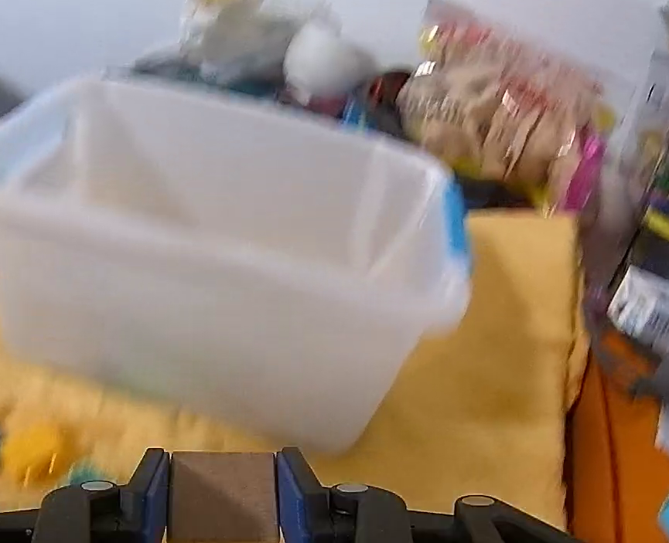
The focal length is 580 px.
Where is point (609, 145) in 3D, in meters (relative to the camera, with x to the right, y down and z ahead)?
(0.368, -0.170, 0.689)

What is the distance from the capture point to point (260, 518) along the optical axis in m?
0.116

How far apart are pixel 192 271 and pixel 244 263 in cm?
3.2

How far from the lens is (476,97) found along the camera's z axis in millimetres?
565

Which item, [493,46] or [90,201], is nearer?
[90,201]

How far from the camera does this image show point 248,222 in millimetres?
429

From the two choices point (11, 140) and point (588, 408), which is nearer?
point (11, 140)

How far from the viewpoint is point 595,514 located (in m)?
0.331

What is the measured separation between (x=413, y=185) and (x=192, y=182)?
6.30 inches

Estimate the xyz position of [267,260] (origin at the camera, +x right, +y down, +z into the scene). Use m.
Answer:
(-0.029, -0.005, 0.249)

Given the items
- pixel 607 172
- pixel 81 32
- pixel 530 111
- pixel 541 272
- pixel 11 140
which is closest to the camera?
pixel 11 140

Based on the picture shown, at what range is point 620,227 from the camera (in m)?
0.622

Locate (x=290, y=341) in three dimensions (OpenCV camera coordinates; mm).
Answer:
(-22, 35, 286)

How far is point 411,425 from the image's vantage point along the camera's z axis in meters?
0.374

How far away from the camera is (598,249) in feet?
2.101

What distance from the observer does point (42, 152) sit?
1.105 ft

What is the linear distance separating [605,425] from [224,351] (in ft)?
0.942

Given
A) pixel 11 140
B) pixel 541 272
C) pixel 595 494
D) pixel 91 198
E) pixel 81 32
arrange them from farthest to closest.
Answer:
1. pixel 81 32
2. pixel 541 272
3. pixel 91 198
4. pixel 595 494
5. pixel 11 140

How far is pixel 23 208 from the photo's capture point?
0.240 m

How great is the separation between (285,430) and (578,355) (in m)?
0.266

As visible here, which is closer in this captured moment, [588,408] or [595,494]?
[595,494]

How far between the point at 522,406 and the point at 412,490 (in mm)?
122

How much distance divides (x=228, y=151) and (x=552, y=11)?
492 millimetres
